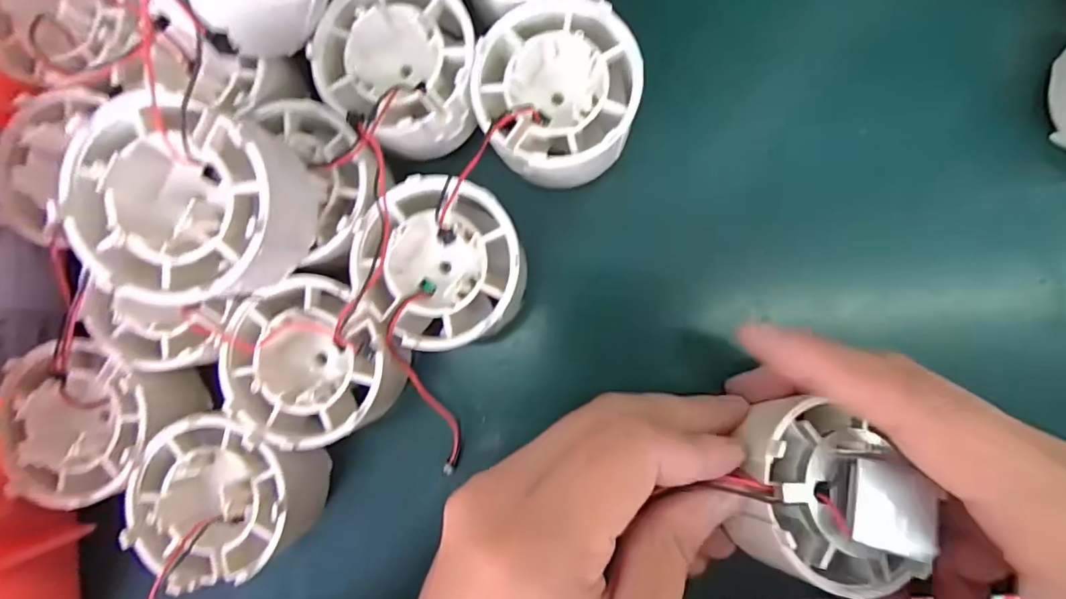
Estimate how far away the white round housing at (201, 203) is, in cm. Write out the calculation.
Opposite edges: (56, 201), (323, 200)
Real size ≈ 7.4 cm
Size in pixels = √((323 - 56)² + (201 - 200)²) = 267 px
Focal length ≈ 540 px
Distance = focal length × real size / size in pixels = 540 × 7.4 / 267 = 15.0 cm
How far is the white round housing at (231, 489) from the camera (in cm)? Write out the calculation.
Opposite edges: (123, 501), (326, 500)
Real size ≈ 6.6 cm
Size in pixels = √((326 - 123)² + (501 - 500)²) = 203 px
Distance = focal length × real size / size in pixels = 540 × 6.6 / 203 = 17.6 cm
